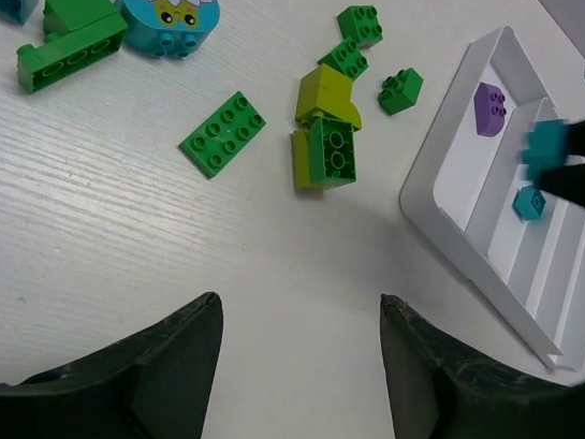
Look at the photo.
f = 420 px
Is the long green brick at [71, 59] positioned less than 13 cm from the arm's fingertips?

no

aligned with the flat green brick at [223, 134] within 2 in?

no

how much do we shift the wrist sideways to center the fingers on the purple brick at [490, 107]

From here, 20.6 cm right.

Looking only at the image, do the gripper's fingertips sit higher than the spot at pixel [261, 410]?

Yes.

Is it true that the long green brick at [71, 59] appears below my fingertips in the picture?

No.

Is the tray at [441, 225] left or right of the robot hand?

Confirmed: right.

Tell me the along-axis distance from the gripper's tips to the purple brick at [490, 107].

Looks like 36.3 cm.

